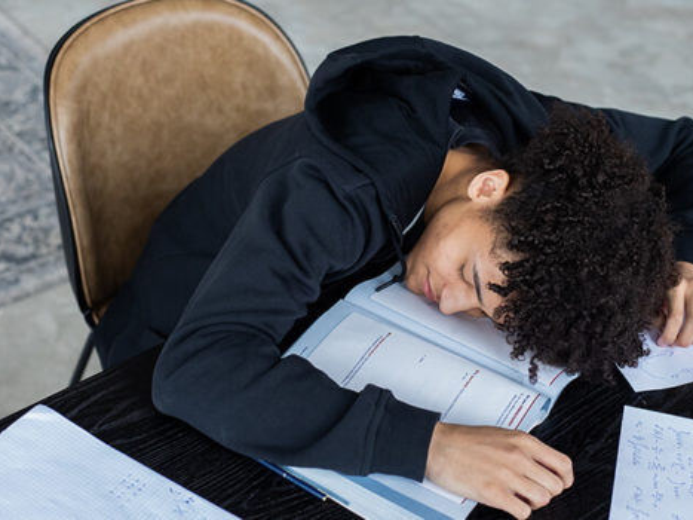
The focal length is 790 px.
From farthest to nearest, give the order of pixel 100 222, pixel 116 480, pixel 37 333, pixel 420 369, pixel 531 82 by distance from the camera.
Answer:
pixel 531 82, pixel 37 333, pixel 100 222, pixel 420 369, pixel 116 480

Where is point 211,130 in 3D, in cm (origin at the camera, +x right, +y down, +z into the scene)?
(-23, -22, 133)

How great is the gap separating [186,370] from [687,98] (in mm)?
2886

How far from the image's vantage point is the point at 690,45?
3567mm

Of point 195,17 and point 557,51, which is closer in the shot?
point 195,17

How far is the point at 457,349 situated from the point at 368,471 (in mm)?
234

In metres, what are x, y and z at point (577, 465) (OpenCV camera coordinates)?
(0.24, 0.22, 0.82)

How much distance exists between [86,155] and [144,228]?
0.20m

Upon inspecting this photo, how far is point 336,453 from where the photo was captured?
2.51ft

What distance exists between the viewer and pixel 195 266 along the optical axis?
1.16m

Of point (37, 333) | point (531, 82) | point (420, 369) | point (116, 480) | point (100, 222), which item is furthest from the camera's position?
point (531, 82)

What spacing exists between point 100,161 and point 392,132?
485 millimetres

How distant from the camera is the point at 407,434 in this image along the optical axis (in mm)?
782

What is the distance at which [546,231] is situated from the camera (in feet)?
2.78

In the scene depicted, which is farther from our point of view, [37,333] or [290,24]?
[290,24]

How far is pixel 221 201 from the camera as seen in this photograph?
114cm

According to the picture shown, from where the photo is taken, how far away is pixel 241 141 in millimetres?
1175

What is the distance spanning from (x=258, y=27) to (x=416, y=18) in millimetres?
2504

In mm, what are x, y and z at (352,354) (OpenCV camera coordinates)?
(7, 109, 912)

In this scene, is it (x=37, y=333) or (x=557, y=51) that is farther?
(x=557, y=51)

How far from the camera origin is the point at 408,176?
934 mm

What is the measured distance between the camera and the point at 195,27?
4.07 feet

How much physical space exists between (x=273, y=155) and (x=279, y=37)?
0.37m
